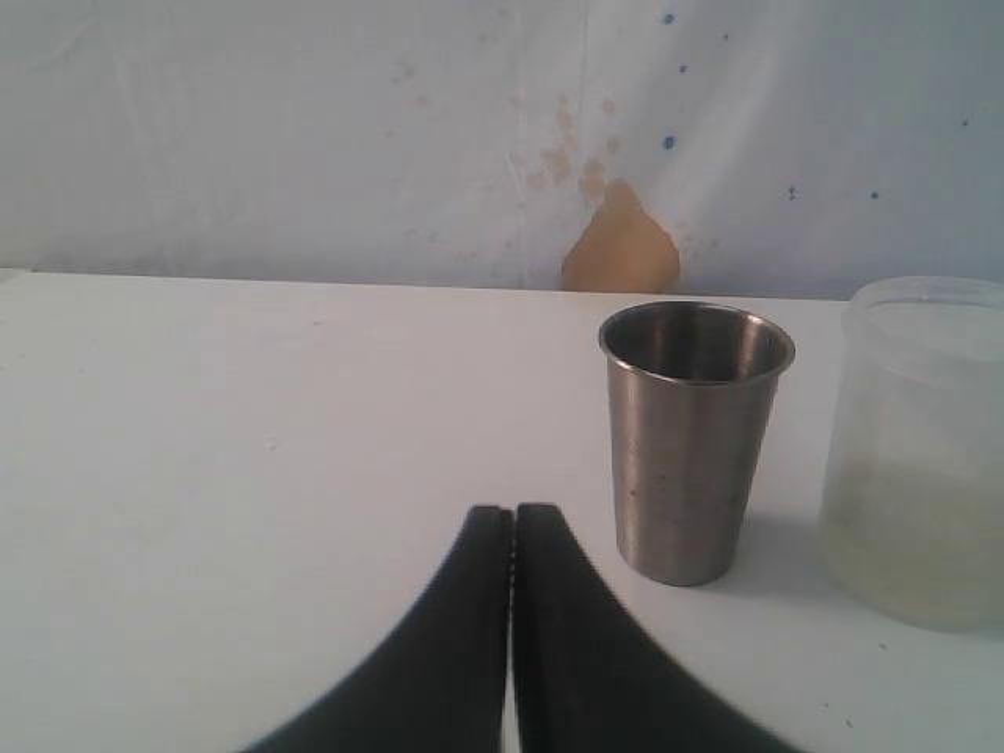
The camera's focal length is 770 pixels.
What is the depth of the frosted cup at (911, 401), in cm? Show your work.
True size ≈ 16.2 cm
Opposite edges: (911, 278), (911, 622)
Size in the image = 622 - 278 = 344 px
Depth = focal length × true size / size in the image = 770 × 16.2 / 344 = 36.3 cm
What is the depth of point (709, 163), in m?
0.704
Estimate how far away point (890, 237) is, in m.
0.719
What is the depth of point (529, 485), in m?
0.461
